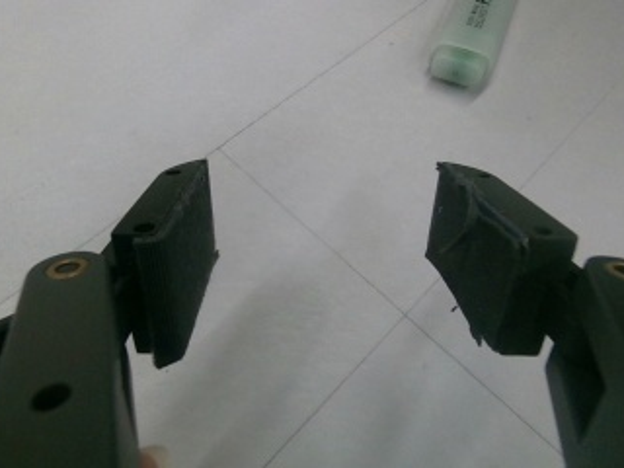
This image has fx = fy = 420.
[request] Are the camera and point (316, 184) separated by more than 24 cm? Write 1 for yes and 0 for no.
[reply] 0
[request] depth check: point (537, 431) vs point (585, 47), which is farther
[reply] Point (585, 47) lies farther out.
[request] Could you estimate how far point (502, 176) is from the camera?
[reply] Roughly 15.8 cm from the viewpoint.
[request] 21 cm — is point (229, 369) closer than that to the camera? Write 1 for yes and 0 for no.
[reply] 1
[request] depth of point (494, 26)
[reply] That's 17.8 cm.
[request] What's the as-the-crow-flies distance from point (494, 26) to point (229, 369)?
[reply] My estimate is 17.0 cm.
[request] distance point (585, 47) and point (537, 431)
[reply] Just about 16.8 cm.
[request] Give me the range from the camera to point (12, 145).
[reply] 16.0 cm or so.
